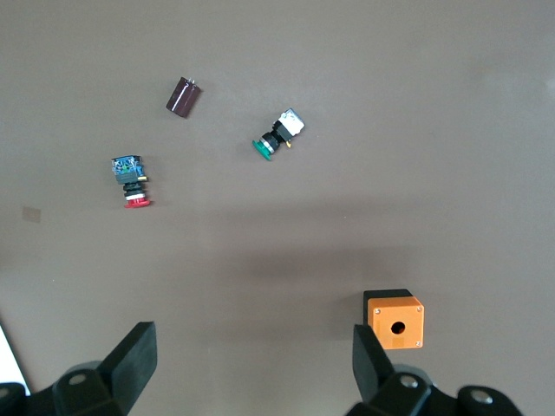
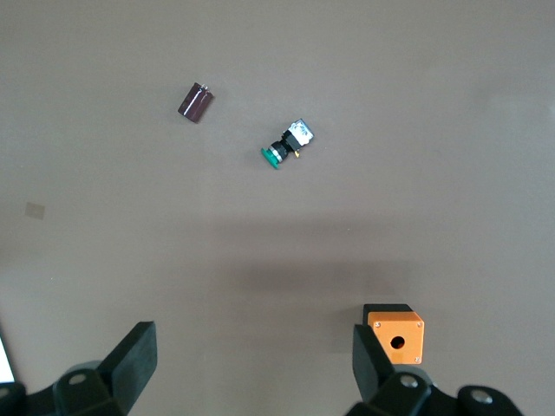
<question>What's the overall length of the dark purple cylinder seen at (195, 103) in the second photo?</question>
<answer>5.4 cm end to end.</answer>
